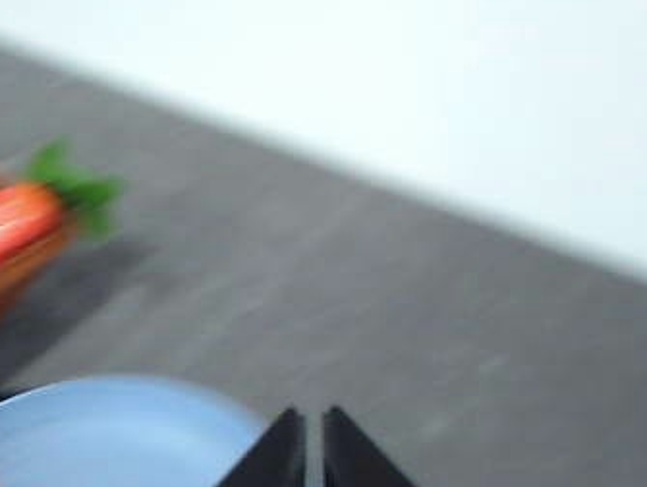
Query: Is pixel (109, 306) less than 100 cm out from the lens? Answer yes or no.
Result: Yes
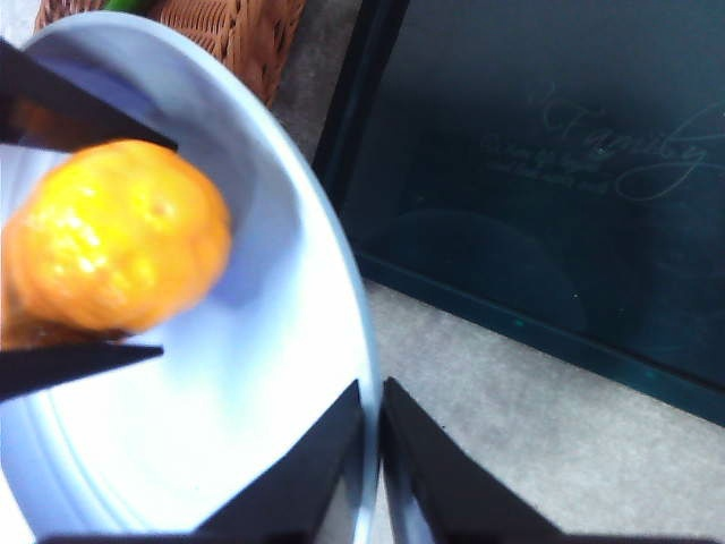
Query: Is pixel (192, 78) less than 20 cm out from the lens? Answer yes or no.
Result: Yes
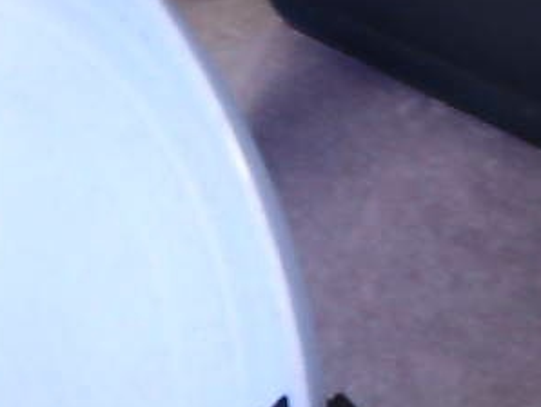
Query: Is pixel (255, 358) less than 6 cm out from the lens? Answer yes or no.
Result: No
